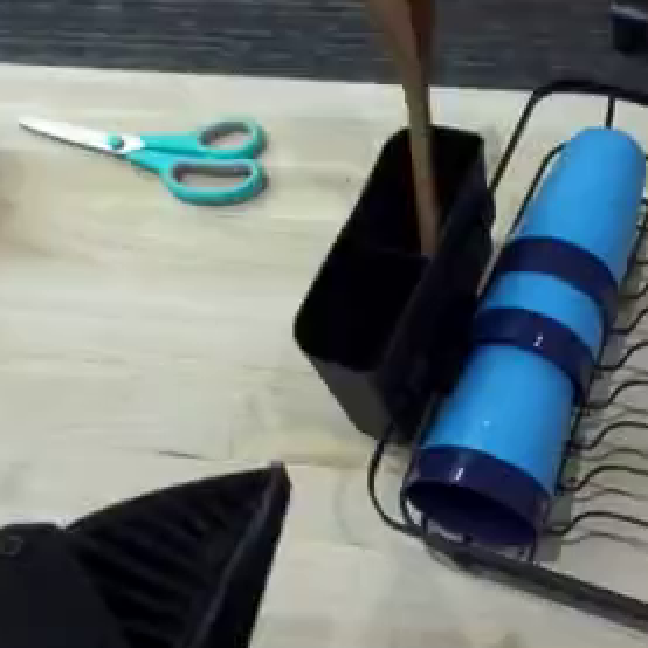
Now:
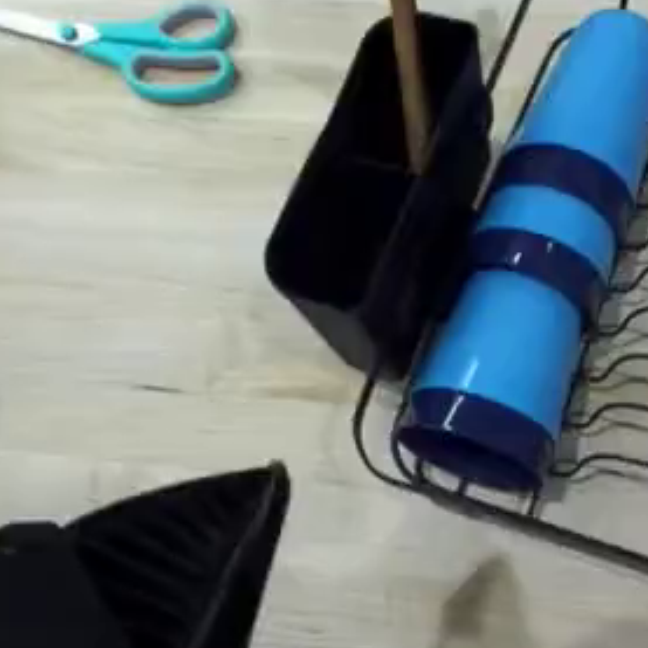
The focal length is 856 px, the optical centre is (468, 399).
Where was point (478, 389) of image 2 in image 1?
[482, 446]
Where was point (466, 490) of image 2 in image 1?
[469, 544]
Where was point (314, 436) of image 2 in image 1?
[327, 499]
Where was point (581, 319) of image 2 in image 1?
[573, 390]
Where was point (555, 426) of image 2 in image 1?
[550, 487]
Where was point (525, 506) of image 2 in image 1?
[522, 559]
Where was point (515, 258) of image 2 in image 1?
[515, 333]
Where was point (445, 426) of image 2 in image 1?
[452, 479]
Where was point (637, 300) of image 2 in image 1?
[623, 379]
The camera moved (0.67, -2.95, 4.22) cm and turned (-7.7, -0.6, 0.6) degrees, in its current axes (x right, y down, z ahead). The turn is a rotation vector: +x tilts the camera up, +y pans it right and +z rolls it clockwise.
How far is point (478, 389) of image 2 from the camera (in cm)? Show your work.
Same point in image 1: (482, 446)
Lens distortion: small
Corrected for the turn = (482, 446) rotated by (7.7, 0.6, -0.6) degrees = (491, 331)
Disparity in y = 331 - 389 = -58 px
Pixels from centre = 331 - 399 = -68 px
Depth = (focal length × move down - pixels from centre × move ahead) / disparity = (856 × (-2.95) - (-68) × 4.22) / (-58) = (-2525.2 - (-286.96)) / (-58) = -2238.24 / (-58) = 38.6 cm
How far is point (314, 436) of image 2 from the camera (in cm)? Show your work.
Same point in image 1: (327, 499)
Lens distortion: small
Corrected for the turn = (327, 499) rotated by (7.7, 0.6, -0.6) degrees = (338, 385)
Disparity in y = 385 - 436 = -51 px
Pixels from centre = 385 - 399 = -14 px
Depth = (focal length × move down - pixels from centre × move ahead) / disparity = (856 × (-2.95) - (-14) × 4.22) / (-51) = (-2525.2 - (-59.08)) / (-51) = -2466.12 / (-51) = 48.4 cm
